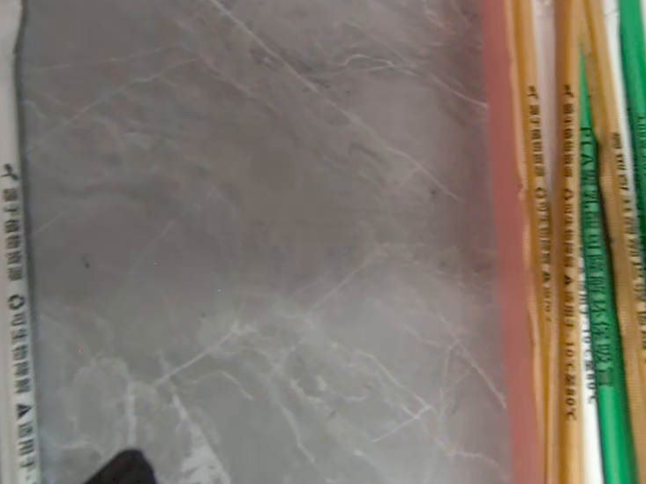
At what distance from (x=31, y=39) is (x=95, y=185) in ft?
0.168

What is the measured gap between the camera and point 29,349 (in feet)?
0.680

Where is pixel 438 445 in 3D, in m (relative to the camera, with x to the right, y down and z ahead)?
(0.041, 0.064, 0.210)

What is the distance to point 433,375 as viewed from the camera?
0.212 m

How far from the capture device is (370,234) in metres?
0.214

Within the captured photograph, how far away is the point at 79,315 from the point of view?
0.209 meters

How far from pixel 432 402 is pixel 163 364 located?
3.46 inches

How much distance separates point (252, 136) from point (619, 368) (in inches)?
6.02

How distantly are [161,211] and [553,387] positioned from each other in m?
0.145

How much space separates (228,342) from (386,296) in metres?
0.053

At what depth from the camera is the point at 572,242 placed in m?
0.202

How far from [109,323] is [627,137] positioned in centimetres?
19.1

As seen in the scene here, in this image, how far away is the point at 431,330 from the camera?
0.698 feet

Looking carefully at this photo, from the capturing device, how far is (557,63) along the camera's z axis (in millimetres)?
213

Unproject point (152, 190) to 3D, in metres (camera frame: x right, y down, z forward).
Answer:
(-0.054, -0.017, 0.212)

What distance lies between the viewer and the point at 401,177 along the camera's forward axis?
0.216 m

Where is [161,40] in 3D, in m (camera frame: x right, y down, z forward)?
(-0.054, -0.067, 0.216)

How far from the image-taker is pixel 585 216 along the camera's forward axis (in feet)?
0.690
